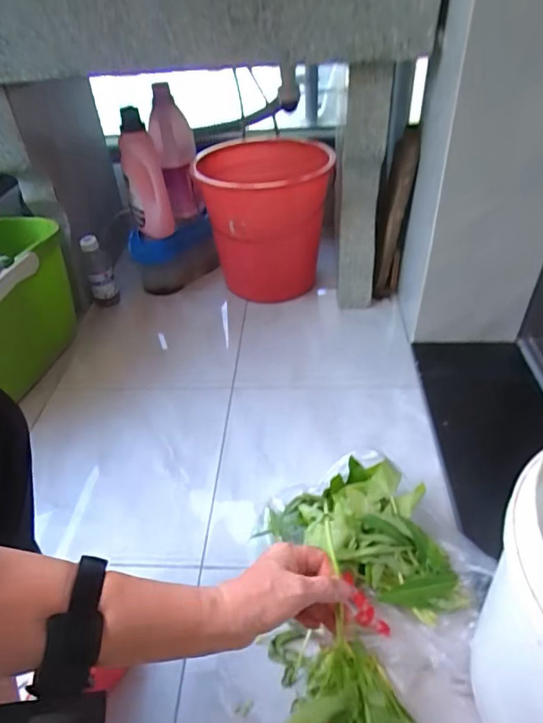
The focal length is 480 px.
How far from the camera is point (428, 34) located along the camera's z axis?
86.1 centimetres

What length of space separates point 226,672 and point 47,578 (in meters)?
0.404

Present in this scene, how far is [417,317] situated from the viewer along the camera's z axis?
1089 millimetres

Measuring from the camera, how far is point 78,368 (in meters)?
1.119

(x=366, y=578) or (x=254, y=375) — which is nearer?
(x=366, y=578)

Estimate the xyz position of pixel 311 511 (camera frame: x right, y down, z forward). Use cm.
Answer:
(5.6, 21.2, 68.4)

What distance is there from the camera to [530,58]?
753mm

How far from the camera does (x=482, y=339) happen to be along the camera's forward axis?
1.089 meters

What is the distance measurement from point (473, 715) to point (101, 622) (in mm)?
507

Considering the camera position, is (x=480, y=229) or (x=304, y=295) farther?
(x=304, y=295)

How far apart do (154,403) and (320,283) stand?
548mm

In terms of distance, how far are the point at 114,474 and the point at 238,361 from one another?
1.230 ft

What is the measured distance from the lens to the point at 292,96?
107.0cm

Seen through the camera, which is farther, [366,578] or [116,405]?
[116,405]

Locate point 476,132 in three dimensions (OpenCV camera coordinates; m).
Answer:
(0.362, -0.404, 0.853)

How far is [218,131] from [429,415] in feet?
3.598

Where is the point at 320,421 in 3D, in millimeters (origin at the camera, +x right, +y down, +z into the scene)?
(96, 118, 943)

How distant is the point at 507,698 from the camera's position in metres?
0.564

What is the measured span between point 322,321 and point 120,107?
2.596ft

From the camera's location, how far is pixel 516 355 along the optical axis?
103.4 cm

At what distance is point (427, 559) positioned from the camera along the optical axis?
0.659 metres

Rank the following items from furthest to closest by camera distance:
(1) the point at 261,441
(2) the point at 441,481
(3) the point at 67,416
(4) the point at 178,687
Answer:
(3) the point at 67,416
(1) the point at 261,441
(2) the point at 441,481
(4) the point at 178,687

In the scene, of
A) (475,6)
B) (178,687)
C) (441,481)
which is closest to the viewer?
(178,687)
